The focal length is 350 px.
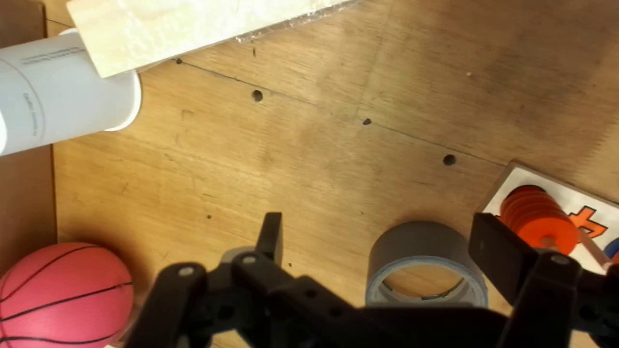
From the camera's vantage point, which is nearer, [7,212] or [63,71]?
[63,71]

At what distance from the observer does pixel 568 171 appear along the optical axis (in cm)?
25.7

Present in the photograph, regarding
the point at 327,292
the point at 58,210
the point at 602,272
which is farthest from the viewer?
the point at 58,210

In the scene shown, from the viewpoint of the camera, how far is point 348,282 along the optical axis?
34.4 cm

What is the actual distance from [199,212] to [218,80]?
0.133m

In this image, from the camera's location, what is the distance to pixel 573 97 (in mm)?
236

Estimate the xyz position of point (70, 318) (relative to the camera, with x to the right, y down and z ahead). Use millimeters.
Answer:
(-214, 127, 316)

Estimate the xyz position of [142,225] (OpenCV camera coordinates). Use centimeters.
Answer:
(-17.6, 5.2, 37.1)

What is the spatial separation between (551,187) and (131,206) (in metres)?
0.372

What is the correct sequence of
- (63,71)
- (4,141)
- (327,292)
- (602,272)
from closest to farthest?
(327,292) < (4,141) < (63,71) < (602,272)

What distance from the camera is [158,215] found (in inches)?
14.16

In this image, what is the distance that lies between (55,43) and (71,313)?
0.229 meters

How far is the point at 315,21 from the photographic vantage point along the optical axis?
0.826 feet

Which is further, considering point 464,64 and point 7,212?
point 7,212

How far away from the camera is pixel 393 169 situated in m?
0.285

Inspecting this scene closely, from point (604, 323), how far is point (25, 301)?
396 mm

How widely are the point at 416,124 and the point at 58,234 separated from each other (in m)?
0.406

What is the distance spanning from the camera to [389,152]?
0.280 meters

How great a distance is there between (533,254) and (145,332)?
0.124 meters

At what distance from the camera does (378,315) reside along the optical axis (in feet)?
0.288

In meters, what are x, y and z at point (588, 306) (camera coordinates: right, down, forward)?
(0.088, 0.041, 0.112)

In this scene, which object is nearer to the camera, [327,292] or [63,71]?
[327,292]

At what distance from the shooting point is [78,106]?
0.255 meters
